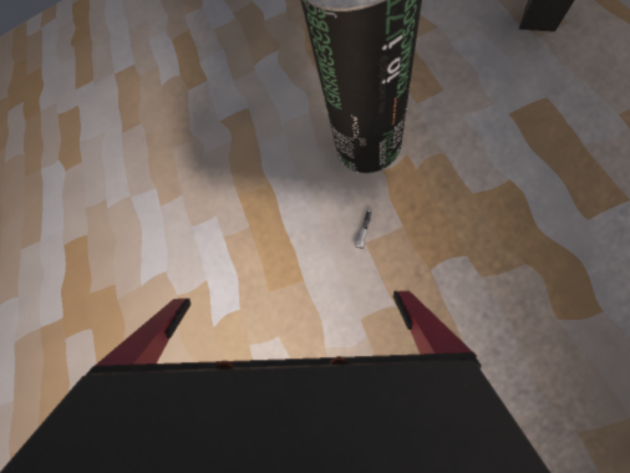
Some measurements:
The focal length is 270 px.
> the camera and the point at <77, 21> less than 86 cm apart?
Yes.
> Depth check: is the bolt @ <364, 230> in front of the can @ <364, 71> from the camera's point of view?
No.
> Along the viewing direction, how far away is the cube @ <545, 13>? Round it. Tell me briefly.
Maybe 21 cm.
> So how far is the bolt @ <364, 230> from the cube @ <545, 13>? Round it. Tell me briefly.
About 23 cm, straight-line.
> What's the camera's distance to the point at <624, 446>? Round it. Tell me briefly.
Somewhere near 15 cm.
